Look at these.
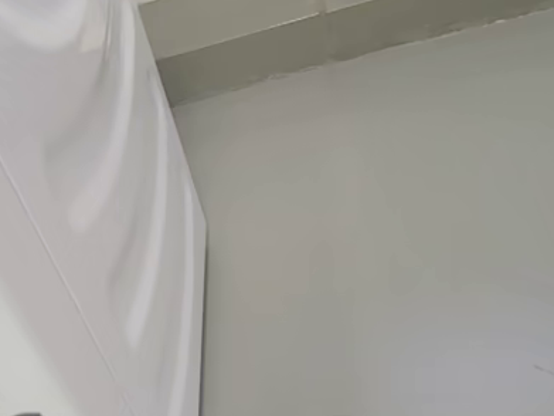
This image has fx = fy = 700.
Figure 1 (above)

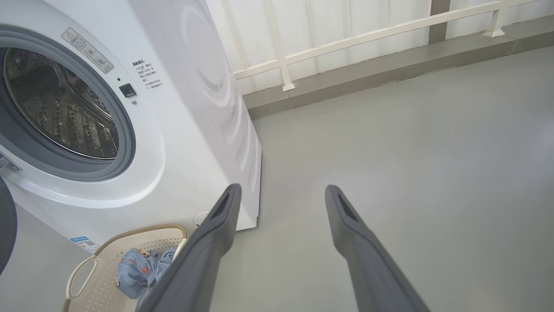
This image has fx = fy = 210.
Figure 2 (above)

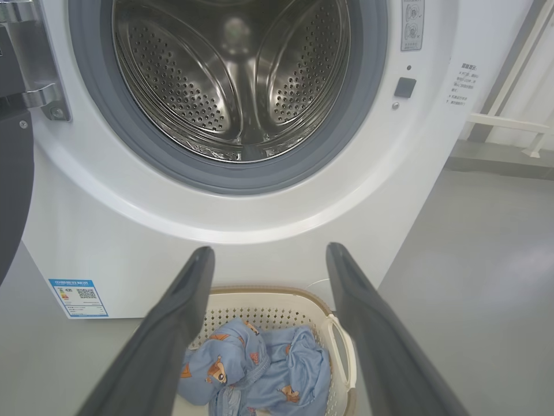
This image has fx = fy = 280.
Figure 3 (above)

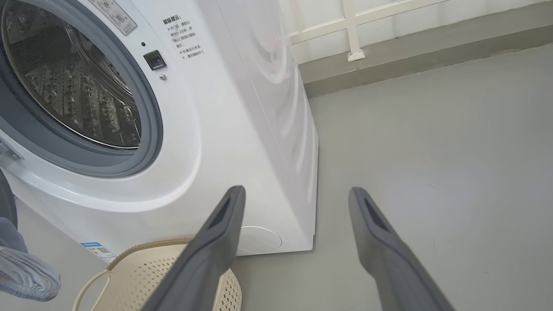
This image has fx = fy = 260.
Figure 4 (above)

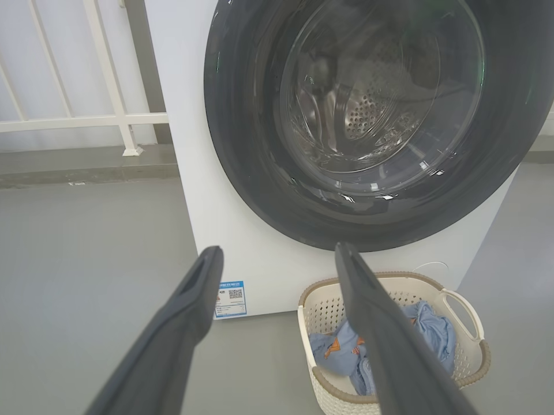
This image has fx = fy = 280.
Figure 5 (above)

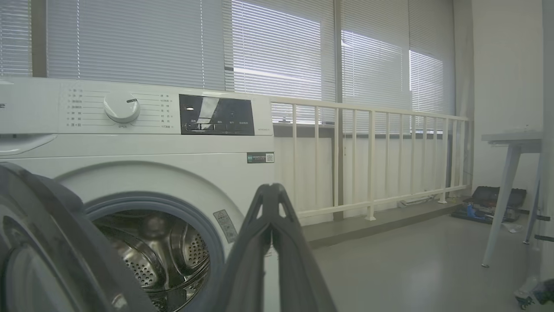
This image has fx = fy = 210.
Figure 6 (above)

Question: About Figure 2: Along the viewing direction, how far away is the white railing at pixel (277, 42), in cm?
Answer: 104

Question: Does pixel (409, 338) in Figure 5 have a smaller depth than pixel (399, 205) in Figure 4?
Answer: yes

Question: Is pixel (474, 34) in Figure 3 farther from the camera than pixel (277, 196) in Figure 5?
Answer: no

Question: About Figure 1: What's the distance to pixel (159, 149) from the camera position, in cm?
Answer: 59

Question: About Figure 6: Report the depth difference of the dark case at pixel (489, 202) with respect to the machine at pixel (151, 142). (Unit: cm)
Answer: 132

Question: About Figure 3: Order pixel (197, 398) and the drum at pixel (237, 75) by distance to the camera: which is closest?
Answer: pixel (197, 398)

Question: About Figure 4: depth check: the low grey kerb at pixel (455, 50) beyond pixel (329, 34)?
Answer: no

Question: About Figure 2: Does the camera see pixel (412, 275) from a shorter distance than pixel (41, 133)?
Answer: yes

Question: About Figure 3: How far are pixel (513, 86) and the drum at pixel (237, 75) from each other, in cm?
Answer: 123

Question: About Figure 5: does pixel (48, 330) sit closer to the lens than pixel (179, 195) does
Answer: yes

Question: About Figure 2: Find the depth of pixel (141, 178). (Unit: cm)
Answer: 49

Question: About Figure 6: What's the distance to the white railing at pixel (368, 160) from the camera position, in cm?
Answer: 157

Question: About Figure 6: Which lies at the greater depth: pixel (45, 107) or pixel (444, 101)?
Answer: pixel (444, 101)

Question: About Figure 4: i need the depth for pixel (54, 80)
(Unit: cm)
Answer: 55

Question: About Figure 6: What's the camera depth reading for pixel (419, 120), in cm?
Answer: 174

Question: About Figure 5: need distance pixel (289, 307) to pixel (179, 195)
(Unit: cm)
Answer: 64

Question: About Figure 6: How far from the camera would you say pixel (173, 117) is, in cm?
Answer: 42

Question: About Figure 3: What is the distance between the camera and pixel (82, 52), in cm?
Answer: 26

